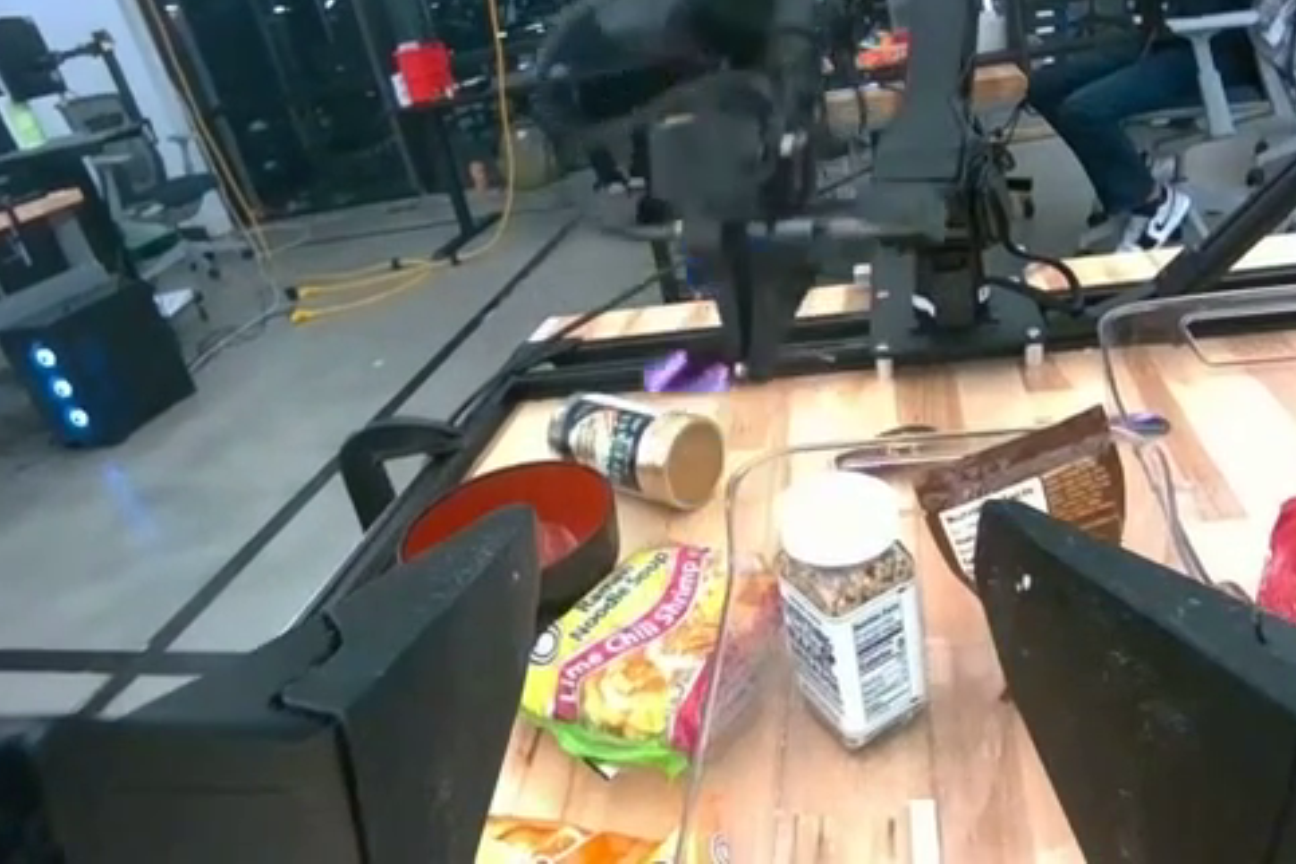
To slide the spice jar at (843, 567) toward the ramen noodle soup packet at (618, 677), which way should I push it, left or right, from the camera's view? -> left
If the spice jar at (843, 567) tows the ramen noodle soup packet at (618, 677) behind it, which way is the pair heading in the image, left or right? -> right
